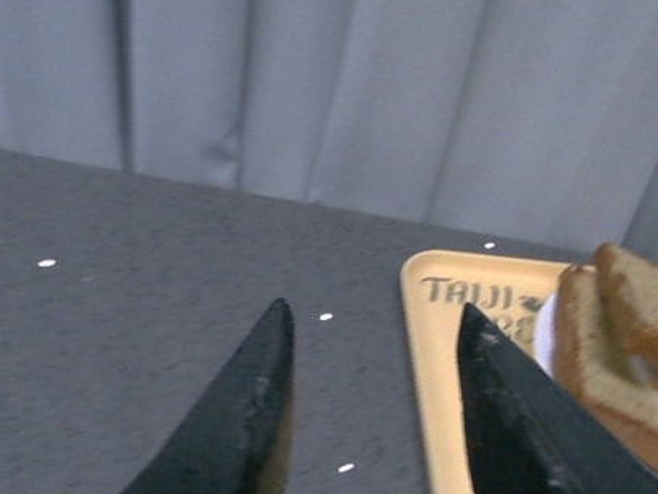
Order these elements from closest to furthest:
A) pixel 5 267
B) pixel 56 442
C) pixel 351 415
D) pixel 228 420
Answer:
pixel 228 420, pixel 56 442, pixel 351 415, pixel 5 267

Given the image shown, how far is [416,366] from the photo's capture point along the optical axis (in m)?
0.395

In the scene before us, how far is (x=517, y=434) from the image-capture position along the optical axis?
7.7cm

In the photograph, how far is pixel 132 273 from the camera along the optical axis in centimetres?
44.0

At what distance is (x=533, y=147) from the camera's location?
487 millimetres

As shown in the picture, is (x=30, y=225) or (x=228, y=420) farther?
(x=30, y=225)

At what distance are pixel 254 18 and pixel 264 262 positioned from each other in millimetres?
175

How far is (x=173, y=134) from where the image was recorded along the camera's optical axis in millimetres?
505

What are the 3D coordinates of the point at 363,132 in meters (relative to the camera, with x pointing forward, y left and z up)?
(0.491, -0.026, 0.087)

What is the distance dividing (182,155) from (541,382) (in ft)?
1.541

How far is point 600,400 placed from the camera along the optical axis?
0.335m

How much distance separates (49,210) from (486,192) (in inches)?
13.29

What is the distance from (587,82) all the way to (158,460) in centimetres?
45.2

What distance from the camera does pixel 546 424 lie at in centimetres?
7.2

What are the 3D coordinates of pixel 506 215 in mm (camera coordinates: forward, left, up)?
(526, -142, 26)

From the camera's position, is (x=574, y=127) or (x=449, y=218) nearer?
(x=574, y=127)

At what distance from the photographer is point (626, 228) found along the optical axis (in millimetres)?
520

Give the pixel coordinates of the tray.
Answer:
(457, 421)
